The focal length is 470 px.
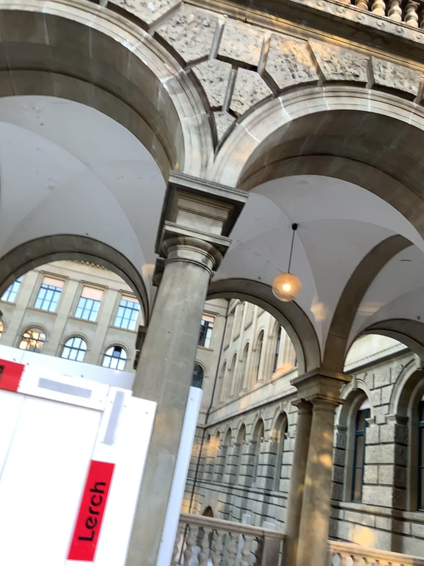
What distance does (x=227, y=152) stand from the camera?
383cm

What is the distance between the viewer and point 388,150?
463 cm

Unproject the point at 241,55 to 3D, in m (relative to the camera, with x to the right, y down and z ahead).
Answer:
(0.26, -1.95, 4.13)

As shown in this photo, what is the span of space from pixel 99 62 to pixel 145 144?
0.86m

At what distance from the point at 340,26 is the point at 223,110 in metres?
1.64

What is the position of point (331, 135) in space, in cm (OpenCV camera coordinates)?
(116, -138, 457)

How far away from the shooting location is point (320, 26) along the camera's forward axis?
450cm

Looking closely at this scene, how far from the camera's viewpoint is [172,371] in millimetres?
3113

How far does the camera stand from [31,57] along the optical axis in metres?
4.43

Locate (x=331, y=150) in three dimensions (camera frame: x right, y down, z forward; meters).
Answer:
(1.23, -1.30, 4.82)

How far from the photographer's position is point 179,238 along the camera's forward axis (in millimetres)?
3455

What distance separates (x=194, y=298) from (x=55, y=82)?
9.69 feet

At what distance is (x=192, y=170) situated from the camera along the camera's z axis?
367 cm

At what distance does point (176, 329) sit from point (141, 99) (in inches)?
94.7

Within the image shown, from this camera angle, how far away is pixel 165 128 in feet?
14.6

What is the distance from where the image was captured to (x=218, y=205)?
11.7 feet

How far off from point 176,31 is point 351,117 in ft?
5.73
